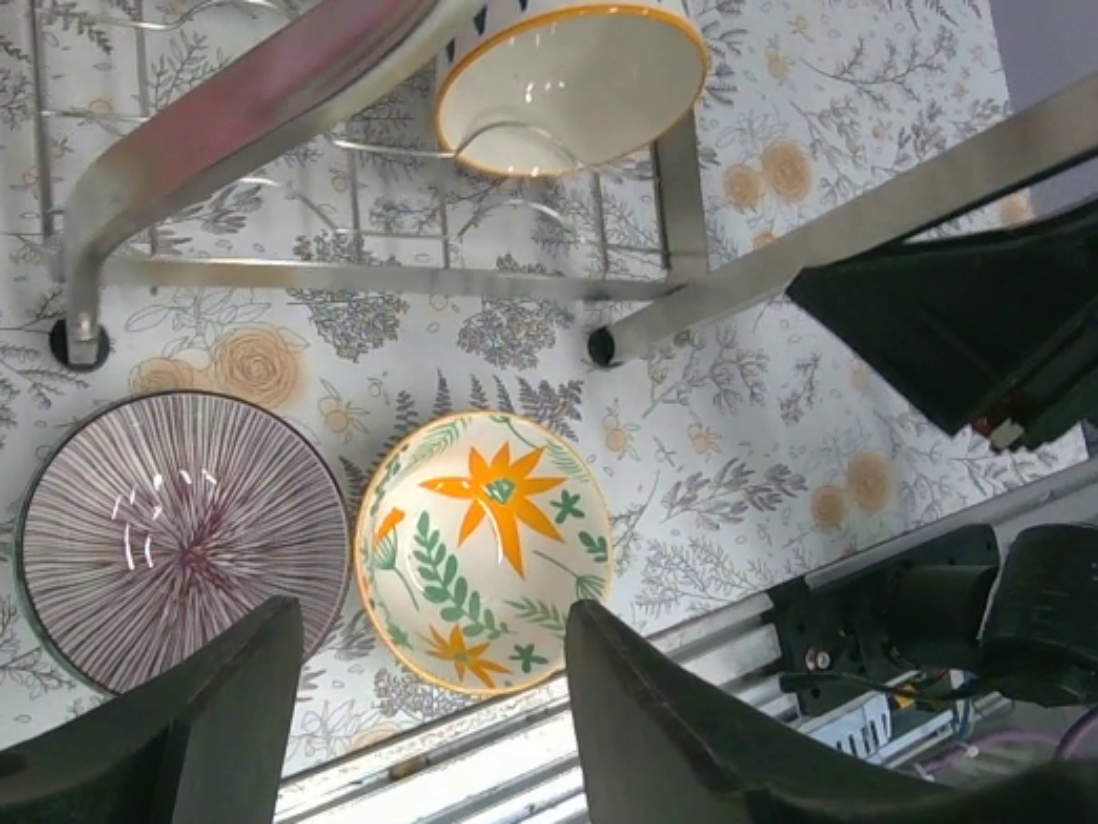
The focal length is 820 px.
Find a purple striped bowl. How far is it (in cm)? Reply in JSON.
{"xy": [186, 505], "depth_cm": 33.0}
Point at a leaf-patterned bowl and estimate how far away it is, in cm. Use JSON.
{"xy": [480, 537], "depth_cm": 39.9}
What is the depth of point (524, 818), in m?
0.411
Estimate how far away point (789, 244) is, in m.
0.305
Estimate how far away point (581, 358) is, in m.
0.440
